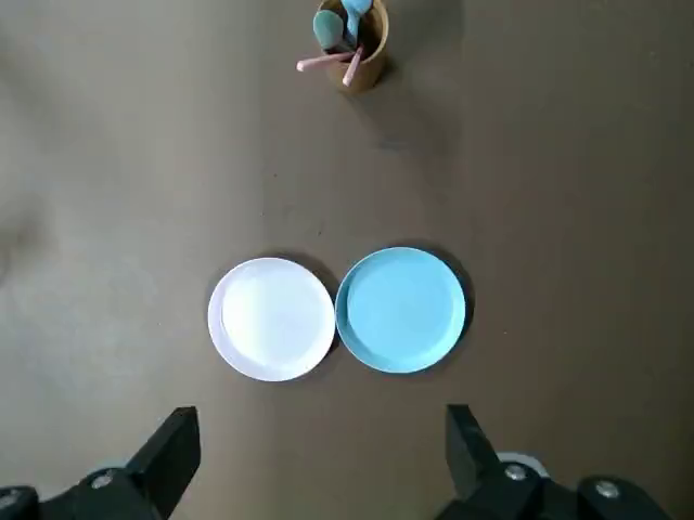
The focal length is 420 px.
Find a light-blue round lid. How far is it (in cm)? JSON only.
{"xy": [401, 298], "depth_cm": 60.5}
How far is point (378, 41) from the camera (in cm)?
48.9
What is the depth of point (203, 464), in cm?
66.1
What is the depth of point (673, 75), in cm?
54.8
